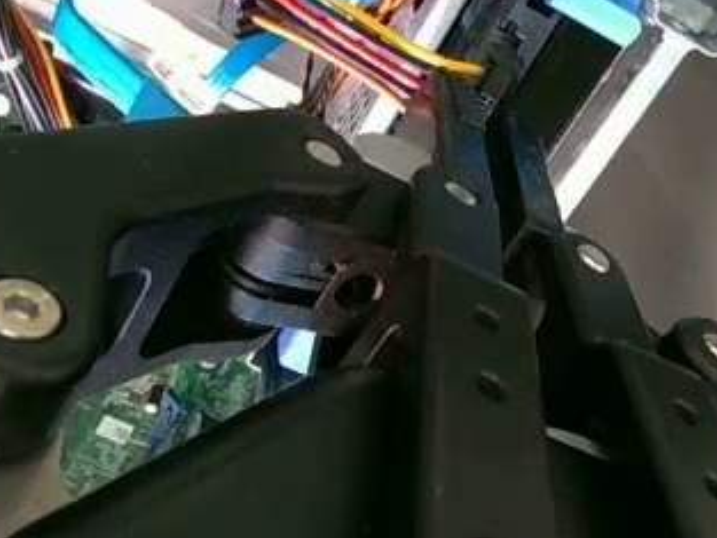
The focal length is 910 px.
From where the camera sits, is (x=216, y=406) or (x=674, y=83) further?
(x=216, y=406)

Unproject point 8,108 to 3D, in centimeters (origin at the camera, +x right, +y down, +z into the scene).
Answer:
(-11.7, -5.4, 30.6)

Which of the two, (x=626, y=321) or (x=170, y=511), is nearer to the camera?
(x=170, y=511)

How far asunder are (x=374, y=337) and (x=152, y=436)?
0.986 feet

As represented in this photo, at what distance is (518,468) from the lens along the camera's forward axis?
0.079m

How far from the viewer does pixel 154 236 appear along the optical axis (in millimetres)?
93

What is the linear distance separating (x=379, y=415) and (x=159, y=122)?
0.042 metres

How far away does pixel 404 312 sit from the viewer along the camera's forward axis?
3.95 inches

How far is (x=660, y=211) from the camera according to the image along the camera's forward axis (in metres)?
0.258

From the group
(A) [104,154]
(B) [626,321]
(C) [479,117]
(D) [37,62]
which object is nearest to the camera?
(A) [104,154]

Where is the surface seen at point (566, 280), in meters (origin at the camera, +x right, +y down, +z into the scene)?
(0.028, 0.001, 0.121)

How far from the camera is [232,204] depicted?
0.101 meters

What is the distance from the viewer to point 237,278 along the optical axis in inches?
4.54

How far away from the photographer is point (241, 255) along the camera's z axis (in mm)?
114

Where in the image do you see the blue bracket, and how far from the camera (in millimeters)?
(603, 3), 147 millimeters

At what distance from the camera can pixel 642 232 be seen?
0.869 feet

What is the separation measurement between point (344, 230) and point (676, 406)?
4.6 centimetres
